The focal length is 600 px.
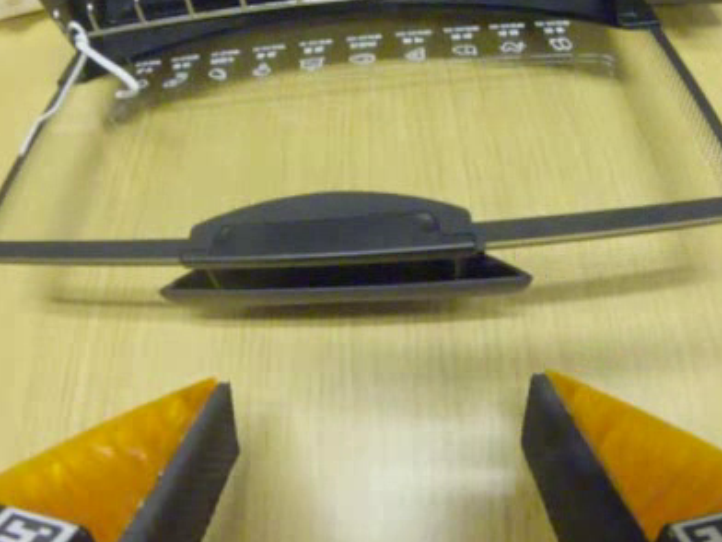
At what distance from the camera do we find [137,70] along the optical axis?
248 mm

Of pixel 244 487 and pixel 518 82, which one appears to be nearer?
pixel 244 487

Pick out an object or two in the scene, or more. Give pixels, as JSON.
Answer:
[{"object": "glass door", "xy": [369, 133]}]

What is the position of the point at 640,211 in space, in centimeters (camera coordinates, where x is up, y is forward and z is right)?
(1.7, 15.9, 8.0)

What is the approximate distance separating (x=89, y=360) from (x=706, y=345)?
21.2cm

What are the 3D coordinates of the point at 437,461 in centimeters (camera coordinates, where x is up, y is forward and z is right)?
(-6.6, 17.1, 2.2)

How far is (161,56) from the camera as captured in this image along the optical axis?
9.65 inches

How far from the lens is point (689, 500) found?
91 mm

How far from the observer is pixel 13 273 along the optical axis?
0.744 ft

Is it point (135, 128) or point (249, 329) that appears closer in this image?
point (249, 329)

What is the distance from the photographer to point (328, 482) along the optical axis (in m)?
0.170

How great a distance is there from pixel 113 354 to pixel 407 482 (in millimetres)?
112

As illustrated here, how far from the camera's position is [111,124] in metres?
0.254

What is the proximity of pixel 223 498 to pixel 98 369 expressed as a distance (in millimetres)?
70

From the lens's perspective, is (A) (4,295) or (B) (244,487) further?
(A) (4,295)

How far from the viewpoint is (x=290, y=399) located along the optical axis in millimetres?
187

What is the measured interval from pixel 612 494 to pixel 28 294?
0.722 ft

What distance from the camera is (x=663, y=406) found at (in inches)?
6.67
